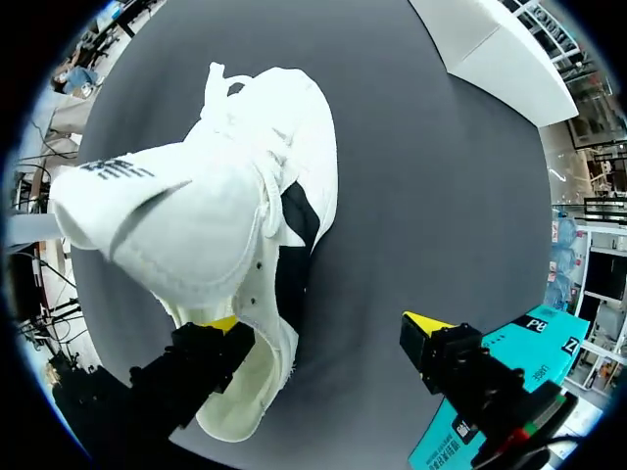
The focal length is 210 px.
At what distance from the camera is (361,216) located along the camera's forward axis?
192mm

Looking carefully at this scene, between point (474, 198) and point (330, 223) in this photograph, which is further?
point (474, 198)

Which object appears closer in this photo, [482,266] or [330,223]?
[330,223]

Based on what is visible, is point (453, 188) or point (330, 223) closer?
point (330, 223)

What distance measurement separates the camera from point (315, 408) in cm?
20.5

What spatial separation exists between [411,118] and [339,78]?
9.4cm

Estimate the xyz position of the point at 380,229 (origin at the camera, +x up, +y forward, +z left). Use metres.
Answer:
(0.011, 0.195, -0.051)

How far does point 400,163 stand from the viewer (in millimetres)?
192

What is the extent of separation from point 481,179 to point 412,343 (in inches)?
9.37

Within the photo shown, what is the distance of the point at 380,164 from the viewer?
0.190 metres

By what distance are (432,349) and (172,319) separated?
0.253 metres

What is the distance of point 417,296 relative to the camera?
0.205 m

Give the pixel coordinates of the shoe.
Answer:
(217, 196)

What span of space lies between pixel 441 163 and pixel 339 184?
0.125 metres

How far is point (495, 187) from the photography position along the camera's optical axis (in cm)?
21.0

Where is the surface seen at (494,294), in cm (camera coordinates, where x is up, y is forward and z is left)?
(-7.8, 22.2, -24.4)

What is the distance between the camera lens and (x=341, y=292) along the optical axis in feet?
0.640

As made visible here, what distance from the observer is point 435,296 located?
20.8 cm
